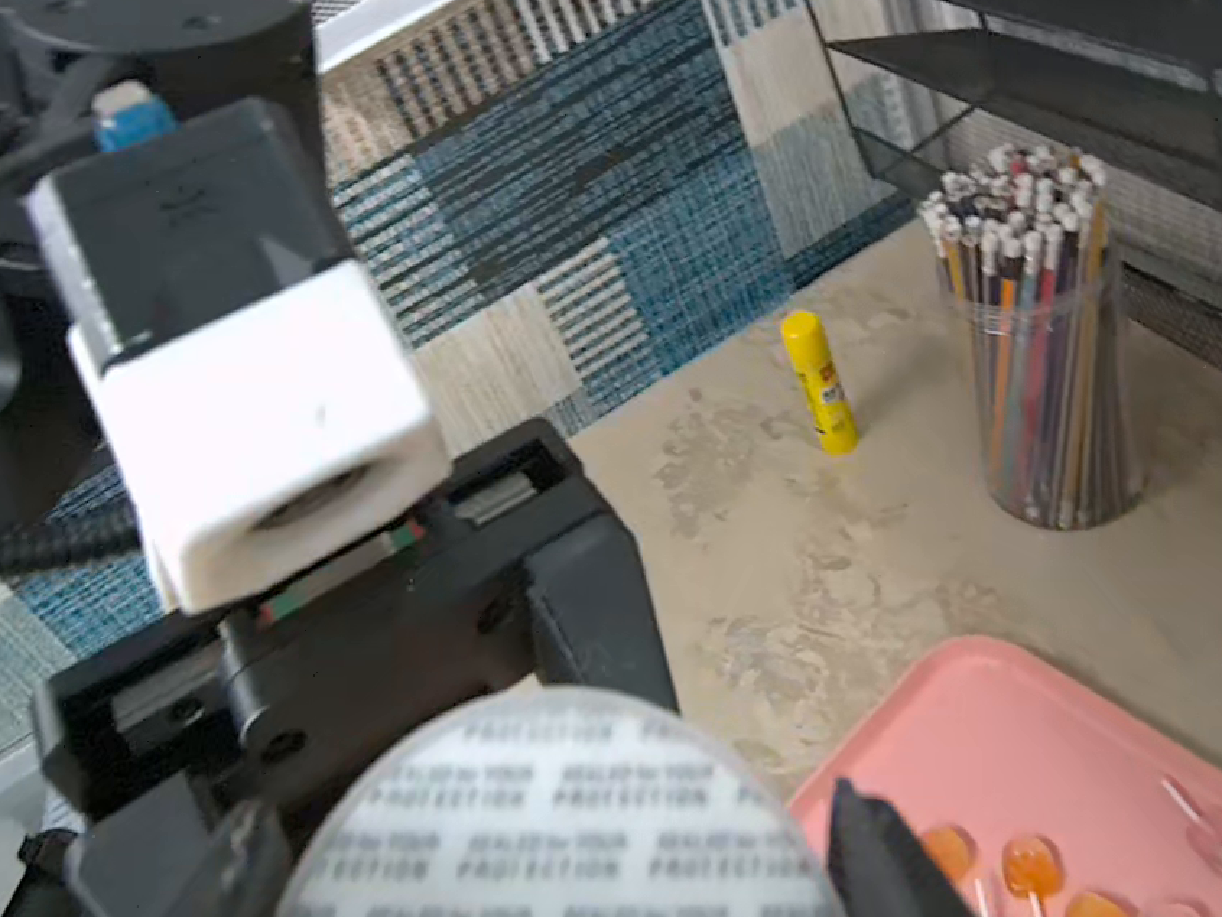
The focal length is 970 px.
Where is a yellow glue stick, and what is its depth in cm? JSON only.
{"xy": [802, 334], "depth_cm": 61.3}
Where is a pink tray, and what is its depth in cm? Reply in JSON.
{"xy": [995, 748], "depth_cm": 46.3}
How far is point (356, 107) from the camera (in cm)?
70.3
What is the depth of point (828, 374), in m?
0.62
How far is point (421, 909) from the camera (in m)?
0.08
